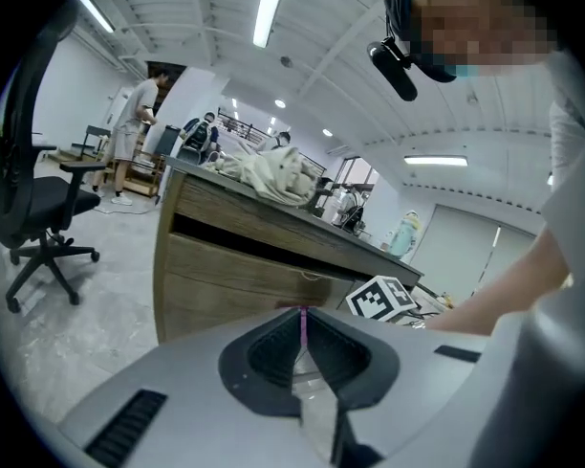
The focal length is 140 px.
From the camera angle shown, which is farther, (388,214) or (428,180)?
(388,214)

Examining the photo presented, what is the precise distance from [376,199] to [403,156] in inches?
77.52

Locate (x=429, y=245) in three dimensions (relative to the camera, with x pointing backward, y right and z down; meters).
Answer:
(-2.686, 3.332, 0.265)

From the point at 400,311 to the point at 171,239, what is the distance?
330 mm

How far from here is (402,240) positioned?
50.3 cm

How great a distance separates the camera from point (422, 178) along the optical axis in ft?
8.877

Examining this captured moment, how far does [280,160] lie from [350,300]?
0.232 meters

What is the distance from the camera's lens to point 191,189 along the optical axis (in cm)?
15.9

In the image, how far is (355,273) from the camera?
1.023ft

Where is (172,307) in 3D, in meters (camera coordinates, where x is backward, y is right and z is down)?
(-0.194, -0.210, 0.126)

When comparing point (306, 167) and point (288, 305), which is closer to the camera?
point (306, 167)

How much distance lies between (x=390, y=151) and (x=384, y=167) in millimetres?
792

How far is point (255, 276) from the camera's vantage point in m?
0.227

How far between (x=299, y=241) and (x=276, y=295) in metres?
0.111

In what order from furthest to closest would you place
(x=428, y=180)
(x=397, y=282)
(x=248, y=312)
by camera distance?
(x=428, y=180)
(x=248, y=312)
(x=397, y=282)

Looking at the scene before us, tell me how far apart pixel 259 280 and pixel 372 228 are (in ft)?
15.369

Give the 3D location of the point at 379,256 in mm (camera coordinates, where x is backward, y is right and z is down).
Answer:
(-307, 207, 54)

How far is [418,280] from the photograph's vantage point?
1.466ft

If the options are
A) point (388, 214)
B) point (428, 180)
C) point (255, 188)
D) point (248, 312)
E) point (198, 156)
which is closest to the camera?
point (255, 188)

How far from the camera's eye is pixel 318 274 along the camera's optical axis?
0.270 meters

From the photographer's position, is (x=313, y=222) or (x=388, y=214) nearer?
(x=313, y=222)

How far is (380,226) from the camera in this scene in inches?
155.12

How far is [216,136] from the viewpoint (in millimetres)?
1788
